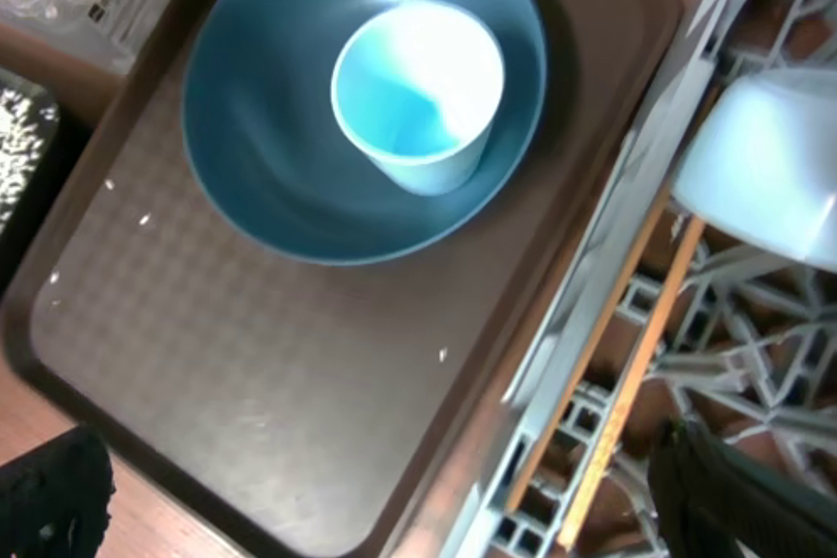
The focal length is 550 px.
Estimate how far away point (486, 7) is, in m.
0.31
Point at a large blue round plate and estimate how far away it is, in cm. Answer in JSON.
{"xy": [291, 183], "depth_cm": 34.1}
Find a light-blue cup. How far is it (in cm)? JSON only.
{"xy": [418, 66], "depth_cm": 28.3}
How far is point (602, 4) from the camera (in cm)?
31.8
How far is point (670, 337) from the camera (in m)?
0.27
